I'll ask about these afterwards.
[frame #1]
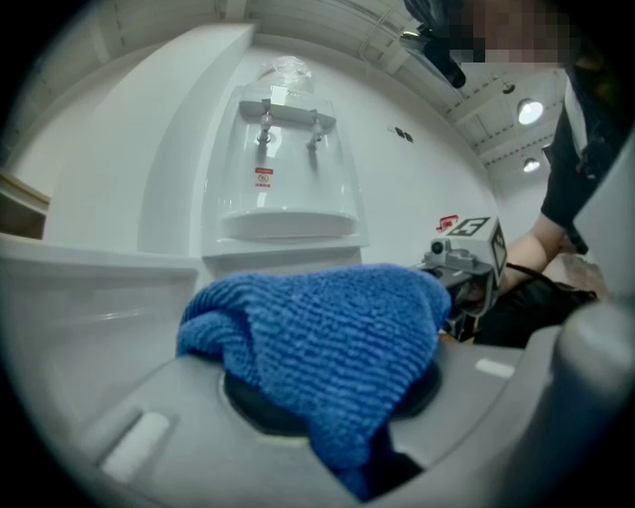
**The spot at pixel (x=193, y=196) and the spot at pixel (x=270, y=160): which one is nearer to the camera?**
The spot at pixel (x=270, y=160), by the look of it.

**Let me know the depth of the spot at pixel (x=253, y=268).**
The spot at pixel (x=253, y=268) sits about 23.1 cm away.

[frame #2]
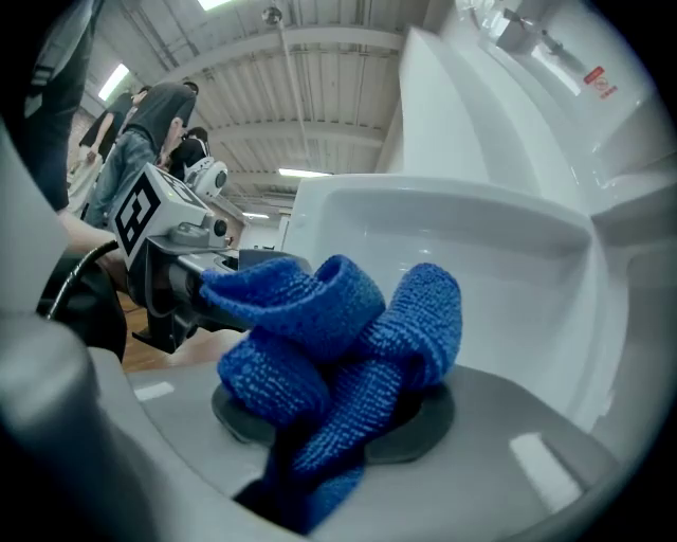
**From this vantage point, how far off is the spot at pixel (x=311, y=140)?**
Estimated at 265.2 cm.

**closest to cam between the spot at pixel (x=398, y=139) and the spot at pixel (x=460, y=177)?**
That would be the spot at pixel (x=460, y=177).

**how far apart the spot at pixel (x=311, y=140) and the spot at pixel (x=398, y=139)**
173.6 cm

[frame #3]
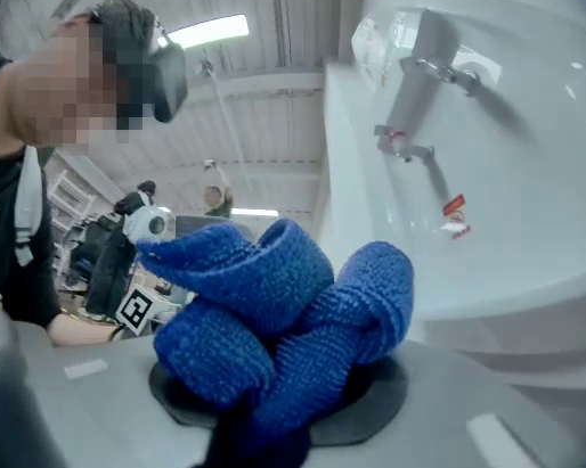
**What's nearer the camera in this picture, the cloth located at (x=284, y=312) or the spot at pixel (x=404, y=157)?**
It's the cloth located at (x=284, y=312).

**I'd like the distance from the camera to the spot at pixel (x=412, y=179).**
Maybe 23.6 cm.

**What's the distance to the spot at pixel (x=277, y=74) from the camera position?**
It's 143.6 cm away.

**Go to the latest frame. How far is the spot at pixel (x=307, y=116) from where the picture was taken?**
221.4 cm, roughly.

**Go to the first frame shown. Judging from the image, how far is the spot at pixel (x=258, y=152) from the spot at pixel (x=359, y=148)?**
roughly 71.1 cm

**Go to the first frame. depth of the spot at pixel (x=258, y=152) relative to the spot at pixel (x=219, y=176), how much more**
Just about 5.4 cm.

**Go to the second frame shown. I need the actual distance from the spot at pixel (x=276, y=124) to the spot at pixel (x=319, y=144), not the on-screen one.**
It's about 92.2 cm.

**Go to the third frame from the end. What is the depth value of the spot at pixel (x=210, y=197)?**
18.8 cm or so.

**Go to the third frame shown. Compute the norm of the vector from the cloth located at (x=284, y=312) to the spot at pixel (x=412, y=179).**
My estimate is 28.3 cm.

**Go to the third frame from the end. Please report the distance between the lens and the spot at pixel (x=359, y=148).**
I'd say 73.6 cm.

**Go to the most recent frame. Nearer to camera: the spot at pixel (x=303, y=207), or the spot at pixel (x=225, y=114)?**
The closer one is the spot at pixel (x=225, y=114).

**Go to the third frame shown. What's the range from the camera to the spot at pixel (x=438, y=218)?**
The spot at pixel (x=438, y=218) sits about 17.6 cm away.

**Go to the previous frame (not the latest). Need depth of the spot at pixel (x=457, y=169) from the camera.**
Its depth is about 32.4 cm.

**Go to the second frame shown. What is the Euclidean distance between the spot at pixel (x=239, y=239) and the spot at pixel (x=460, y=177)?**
598.3 cm or so.

